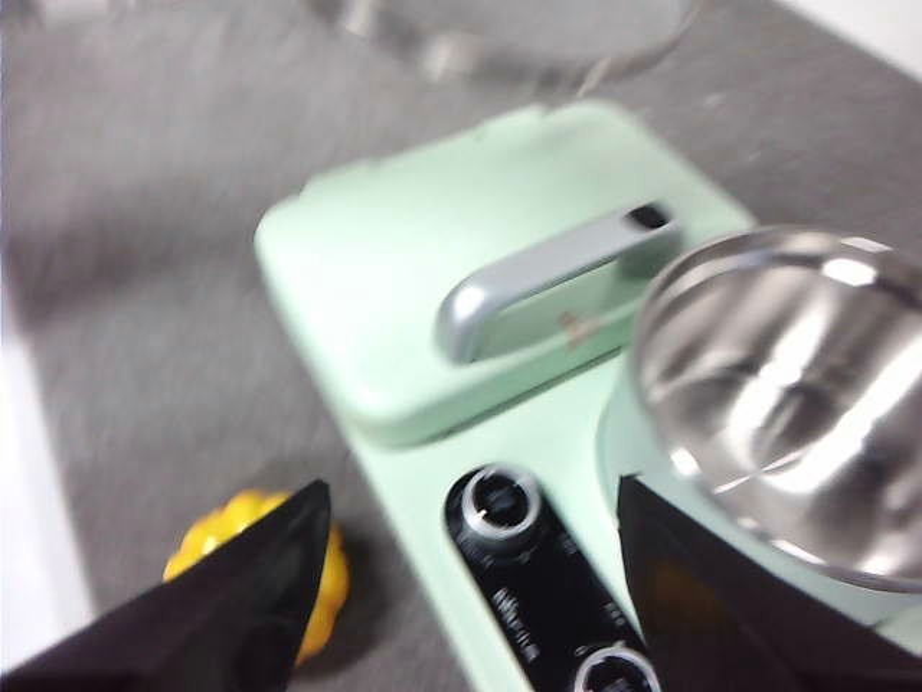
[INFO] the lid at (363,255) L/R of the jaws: Left.
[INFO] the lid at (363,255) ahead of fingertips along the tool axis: 24.1cm.
